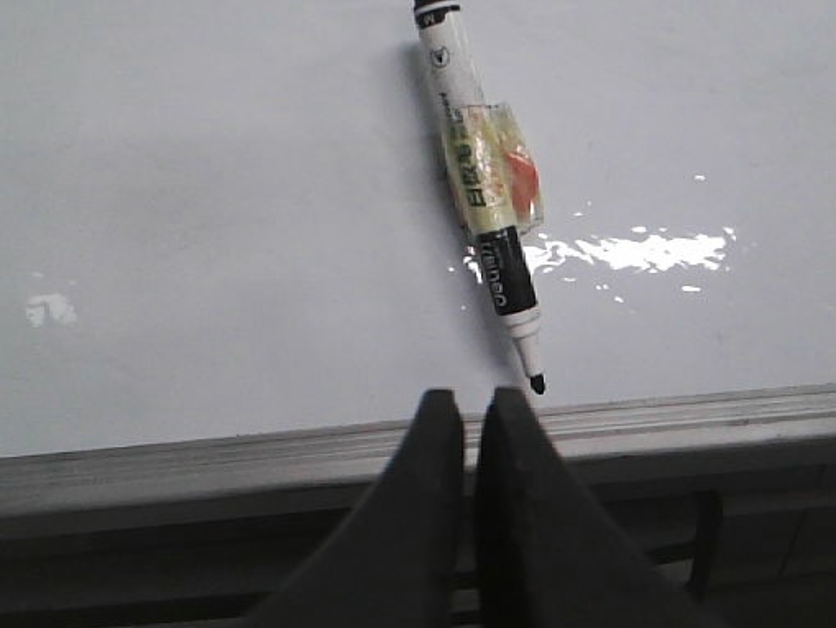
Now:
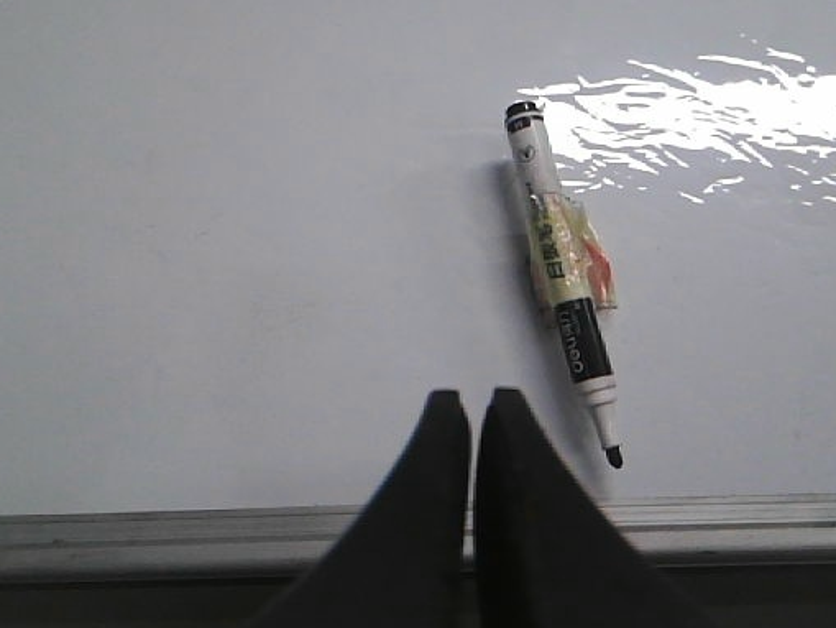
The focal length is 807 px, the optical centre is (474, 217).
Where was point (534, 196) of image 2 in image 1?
[450, 111]
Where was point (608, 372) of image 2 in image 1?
[532, 304]
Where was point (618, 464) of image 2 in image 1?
[541, 390]
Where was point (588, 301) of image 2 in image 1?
[512, 230]
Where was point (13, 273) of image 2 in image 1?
out of view
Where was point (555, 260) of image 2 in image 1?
[476, 187]
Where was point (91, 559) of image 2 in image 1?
[14, 504]
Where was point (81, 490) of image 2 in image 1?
out of view
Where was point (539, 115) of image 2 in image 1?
[455, 5]
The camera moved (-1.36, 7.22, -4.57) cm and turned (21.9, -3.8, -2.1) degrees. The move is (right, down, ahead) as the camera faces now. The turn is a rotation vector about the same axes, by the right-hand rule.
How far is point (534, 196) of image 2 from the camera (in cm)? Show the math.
In image 1: (450, 111)
Lens distortion: small
Without the rotation = (450, 111) rotated by (-21.9, 3.8, 2.1) degrees = (502, 425)
Disparity in y = 425 − 196 = 229 px
Pixels from centre = 425 − 217 = 208 px
Depth = (focal length × move down − pixels from centre × move ahead) / disparity = (807 × 7.22 − 208 × (-4.57)) / 229 = (5826.54 − (-950.56)) / 229 = 6777.1 / 229 = 29.6 cm
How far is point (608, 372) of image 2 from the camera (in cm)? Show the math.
In image 1: (532, 304)
Lens distortion: small
Without the rotation = (532, 304) rotated by (-21.9, 3.8, 2.1) degrees = (588, 653)
Disparity in y = 653 − 372 = 281 px
Pixels from centre = 653 − 217 = 436 px
Depth = (focal length × move down − pixels from centre × move ahead) / disparity = (807 × 7.22 − 436 × (-4.57)) / 281 = (5826.54 − (-1992.52)) / 281 = 7819.06 / 281 = 27.8 cm
